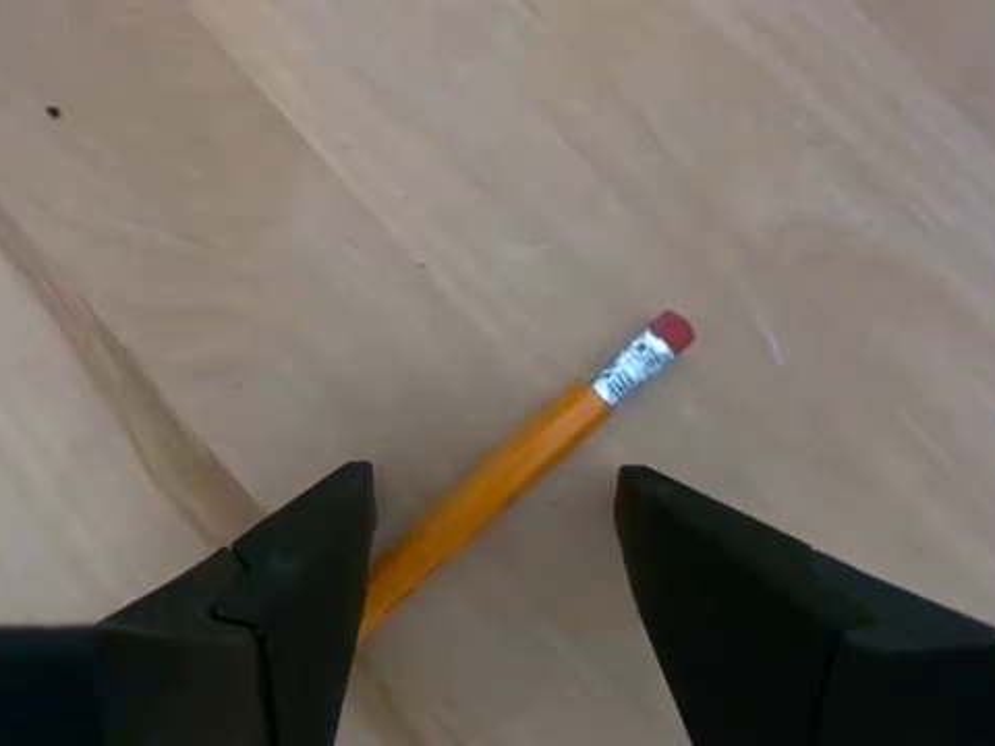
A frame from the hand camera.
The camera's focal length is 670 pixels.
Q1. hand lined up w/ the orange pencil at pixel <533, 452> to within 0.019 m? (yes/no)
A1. Yes

